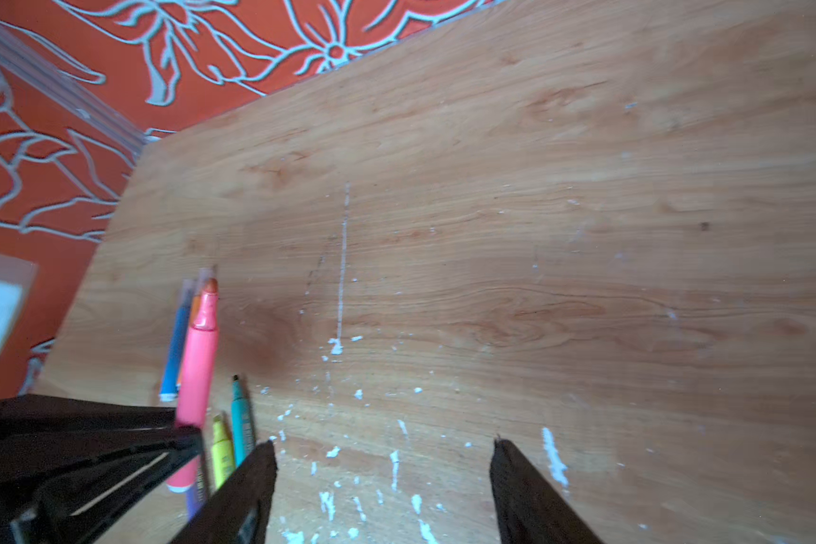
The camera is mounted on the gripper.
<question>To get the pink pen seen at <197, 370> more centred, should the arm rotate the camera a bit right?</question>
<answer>no</answer>
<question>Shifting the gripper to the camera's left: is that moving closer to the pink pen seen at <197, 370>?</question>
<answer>yes</answer>
